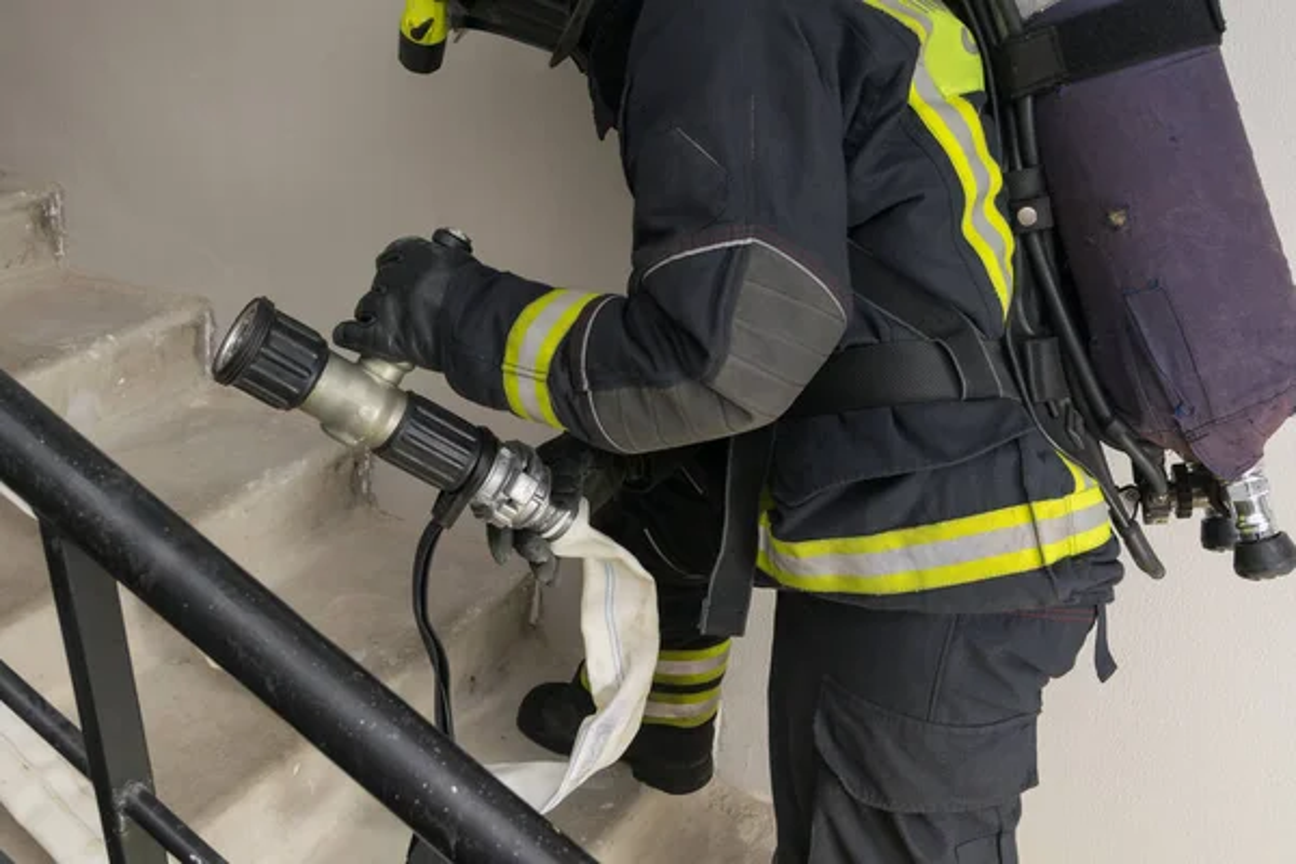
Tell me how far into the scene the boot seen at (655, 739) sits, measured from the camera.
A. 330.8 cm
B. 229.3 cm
B.
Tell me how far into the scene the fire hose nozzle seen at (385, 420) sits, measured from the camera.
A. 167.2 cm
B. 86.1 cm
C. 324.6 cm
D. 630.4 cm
A.
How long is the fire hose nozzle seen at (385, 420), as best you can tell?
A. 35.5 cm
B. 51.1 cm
A.
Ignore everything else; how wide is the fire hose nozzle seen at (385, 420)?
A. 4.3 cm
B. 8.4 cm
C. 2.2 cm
B.
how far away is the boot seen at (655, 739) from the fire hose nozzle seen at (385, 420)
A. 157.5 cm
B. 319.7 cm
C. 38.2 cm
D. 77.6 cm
D.
